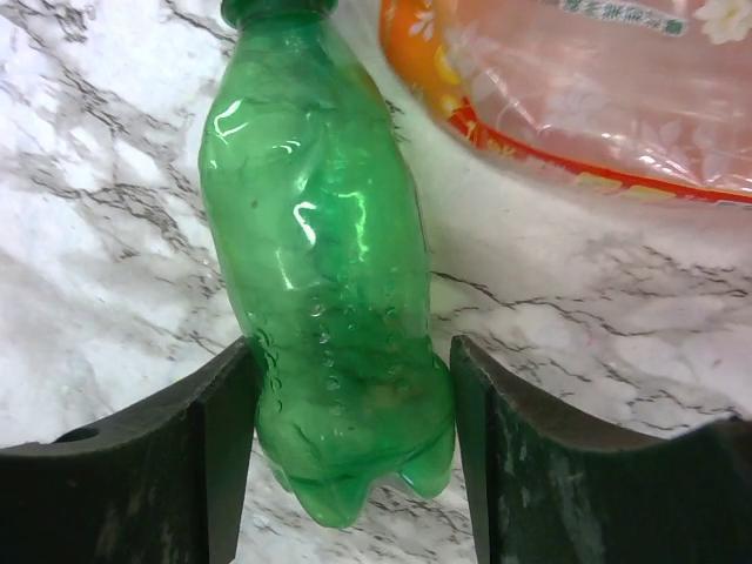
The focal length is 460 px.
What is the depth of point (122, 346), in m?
0.18
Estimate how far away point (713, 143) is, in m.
0.10
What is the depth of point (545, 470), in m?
0.07
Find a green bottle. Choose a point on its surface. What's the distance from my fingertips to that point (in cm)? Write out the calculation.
Where the fingertips would meet: at (361, 345), depth ≈ 14.9 cm
Green bottle: at (314, 214), depth ≈ 11.2 cm
Forward = object depth − fingertip depth = 11.2 − 14.9 = -3.7 cm
Right of the fingertips ≈ -1.0 cm
Down from the fingertips ≈ -3.7 cm
Total distance = √(forward² + right² + down²) = √((-3.7)² + (-1.0)² + (-3.7)²) = 5.3 cm
